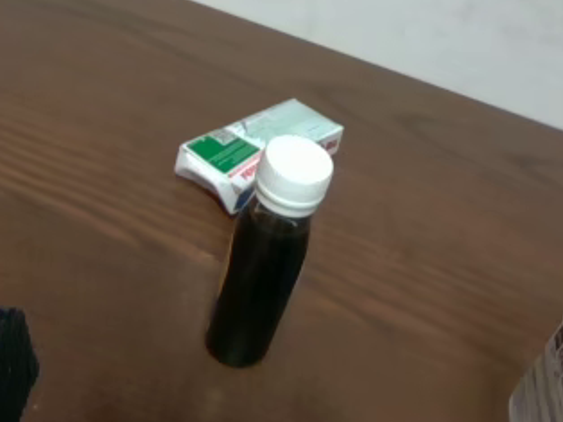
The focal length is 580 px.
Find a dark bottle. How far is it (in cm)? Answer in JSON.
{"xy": [296, 167], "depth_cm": 23.2}
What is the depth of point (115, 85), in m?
0.452
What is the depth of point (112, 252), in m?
0.314
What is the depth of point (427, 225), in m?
0.414
